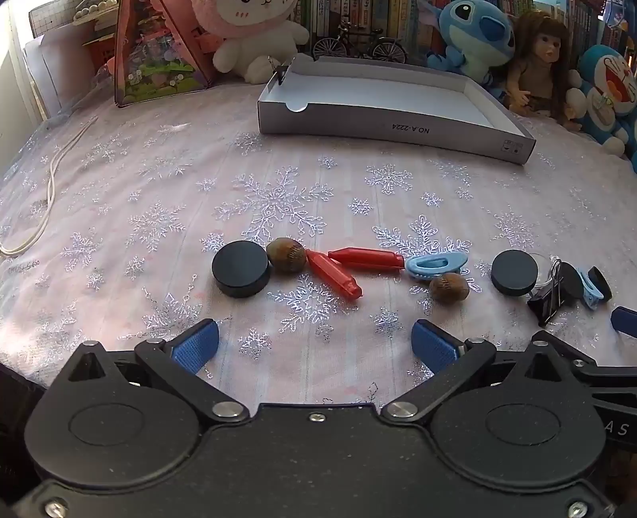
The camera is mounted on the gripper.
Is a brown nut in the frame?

yes

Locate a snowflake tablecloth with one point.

119,222

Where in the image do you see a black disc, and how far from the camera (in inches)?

241,274, 6.3 in

